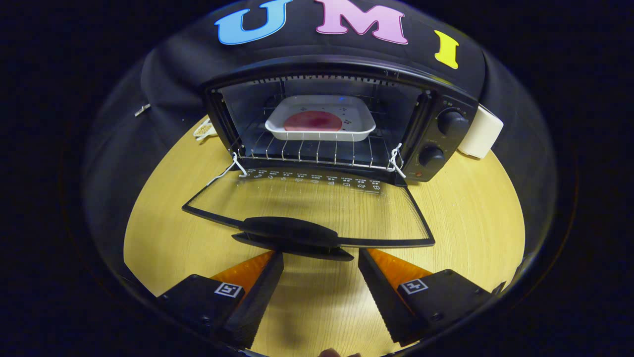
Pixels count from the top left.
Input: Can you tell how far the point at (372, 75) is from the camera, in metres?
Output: 0.112
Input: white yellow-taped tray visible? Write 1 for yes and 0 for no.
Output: 0
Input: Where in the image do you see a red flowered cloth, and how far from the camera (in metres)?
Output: not in this picture
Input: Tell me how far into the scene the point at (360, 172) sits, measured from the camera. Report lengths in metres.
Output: 0.218
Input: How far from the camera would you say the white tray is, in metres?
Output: 0.207
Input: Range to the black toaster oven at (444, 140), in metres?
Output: 0.157
